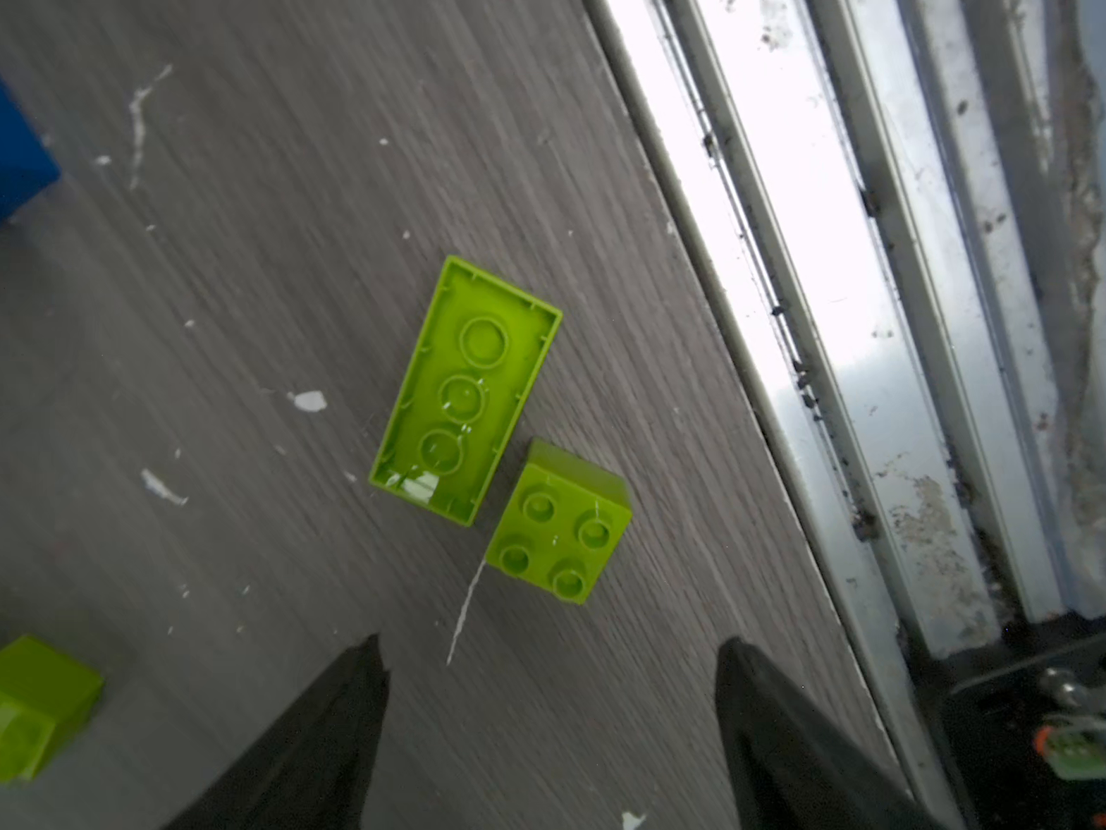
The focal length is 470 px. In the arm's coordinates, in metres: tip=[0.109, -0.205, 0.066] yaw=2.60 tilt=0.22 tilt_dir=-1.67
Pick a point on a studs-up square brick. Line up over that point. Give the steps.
Studs-up square brick: at (558, 521)
Going straight down, the gripper lands at: (553, 565)
Offset right in the picture ~ 0.001 m
Offset up in the picture ~ 0.012 m
Picture right, in the arm's axes = (cos(yaw), sin(yaw)) = (cos(2.60), sin(2.60)) = (-0.857, 0.516)
Picture up, in the arm's axes = (-sin(yaw), cos(yaw)) = (-0.516, -0.857)
Move = offset right * picture right + offset up * picture up = 0.001 * (-0.857, 0.516) + 0.012 * (-0.516, -0.857) = (-0.007, -0.010) m
New position = tip + move = (0.109, -0.205) + (-0.007, -0.010) = (0.102, -0.215) m
Length of the move = sqrt((-0.007)**2 + (-0.010)**2) = 0.012 m
Lined up already (within 0.02 m)? 0.012 < 0.02, so yes
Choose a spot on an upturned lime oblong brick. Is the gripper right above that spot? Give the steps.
Upturned lime oblong brick: at (465, 390)
Going straight down, the gripper lands at: (553, 565)
Offset right in the picture ~ -0.025 m
Offset up in the picture ~ 0.043 m
Picture right, in the arm's axes = (cos(yaw), sin(yaw)) = (cos(2.60), sin(2.60)) = (-0.857, 0.516)
Picture up, in the arm's axes = (-sin(yaw), cos(yaw)) = (-0.516, -0.857)
Move = offset right * picture right + offset up * picture up = -0.025 * (-0.857, 0.516) + 0.043 * (-0.516, -0.857) = (-0.001, -0.050) m
New position = tip + move = (0.109, -0.205) + (-0.001, -0.050) = (0.108, -0.255) m
Length of the move = sqrt((-0.001)**2 + (-0.050)**2) = 0.050 m
Lined up (within 0.02 m)? 0.050 >= 0.02, so no
